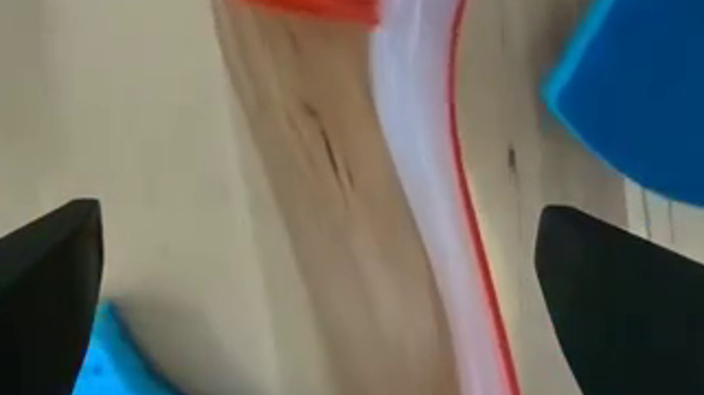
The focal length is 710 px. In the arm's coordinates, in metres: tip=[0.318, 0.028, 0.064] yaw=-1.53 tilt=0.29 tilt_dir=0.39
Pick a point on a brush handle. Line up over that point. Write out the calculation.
Brush handle: at (444, 222)
Spot straight below the gripper: (339, 179)
Error right in the picture: about 0.023 m
Error up in the picture: about -0.007 m
Picture right, in the arm's axes = (cos(yaw), sin(yaw)) = (cos(-1.53), sin(-1.53)) = (0.041, -0.999)
Picture up, in the arm's axes = (-sin(yaw), cos(yaw)) = (0.999, 0.041)
Move = error right * picture right + error up * picture up = 0.023 * (0.041, -0.999) + (-0.007) * (0.999, 0.041) = (-0.006, -0.023) m
Goal = tip + move = (0.318, 0.028) + (-0.006, -0.023) = (0.312, 0.005) m
Distance to move = sqrt((-0.006)^2 + (-0.023)^2) = 0.024 m
Already lined up (within 0.02 m)? 0.024 >= 0.02, so no
